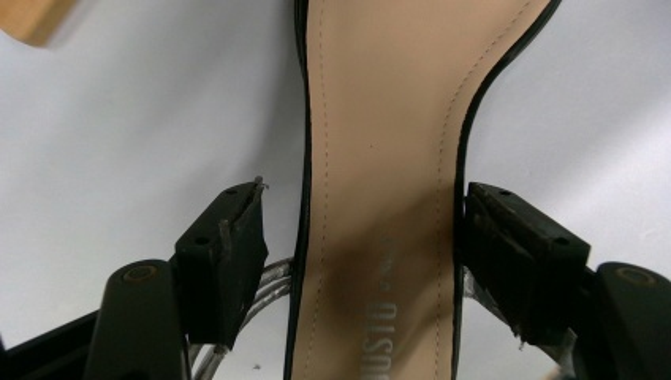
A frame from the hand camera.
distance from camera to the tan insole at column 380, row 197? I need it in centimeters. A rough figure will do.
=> Close to 9 centimeters.
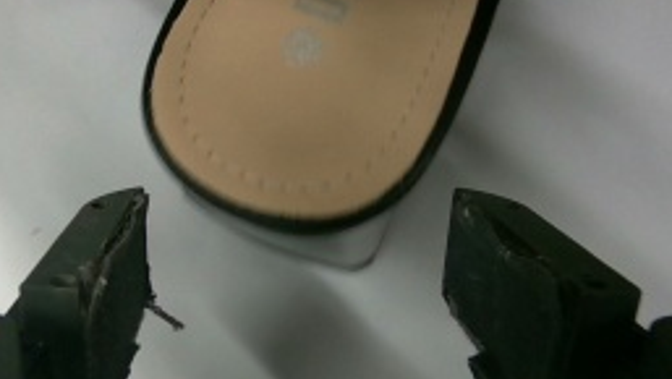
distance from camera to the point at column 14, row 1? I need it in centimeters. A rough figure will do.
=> Close to 15 centimeters.
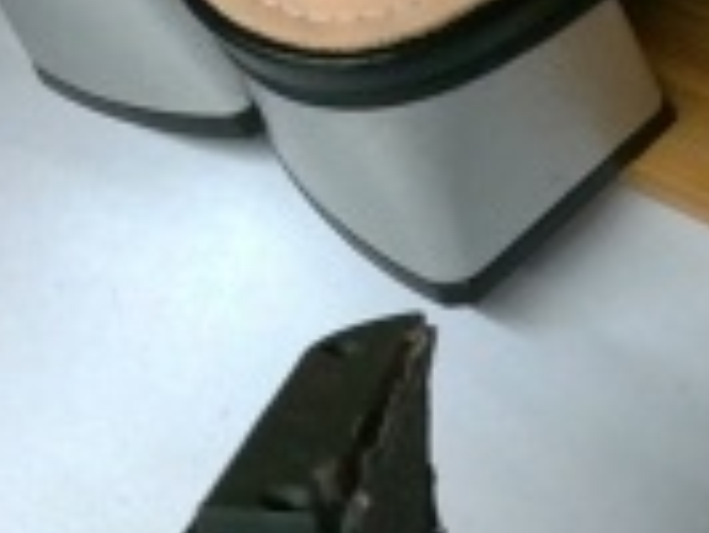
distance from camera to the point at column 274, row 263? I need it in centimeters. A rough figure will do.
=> Close to 21 centimeters.
